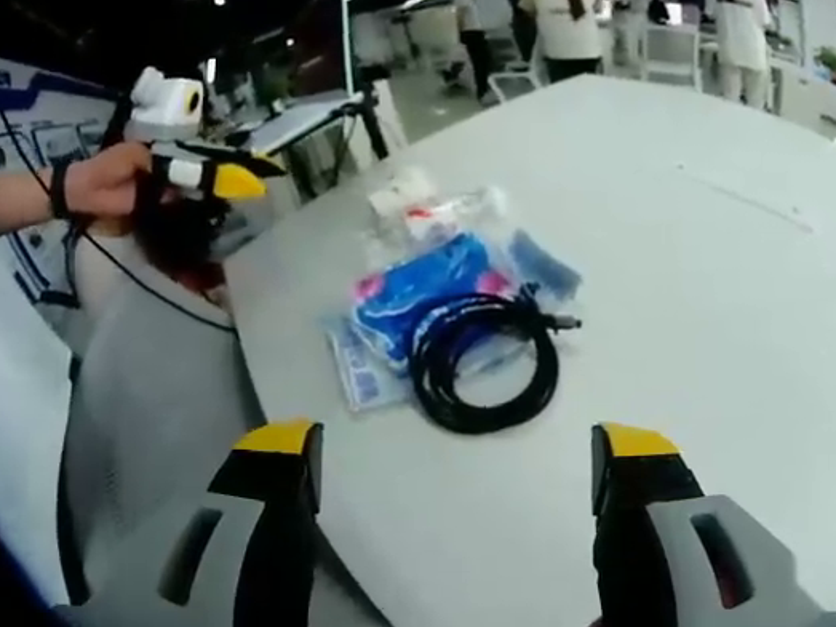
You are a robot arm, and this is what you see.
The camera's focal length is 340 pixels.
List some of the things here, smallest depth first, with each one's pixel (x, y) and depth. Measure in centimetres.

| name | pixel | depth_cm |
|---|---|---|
| coiled black cable | [446, 327] | 25.8 |
| blue plastic package | [553, 279] | 27.4 |
| blue plastic package | [389, 306] | 28.0 |
| white chair | [670, 51] | 165.2 |
| white chair | [505, 85] | 211.5 |

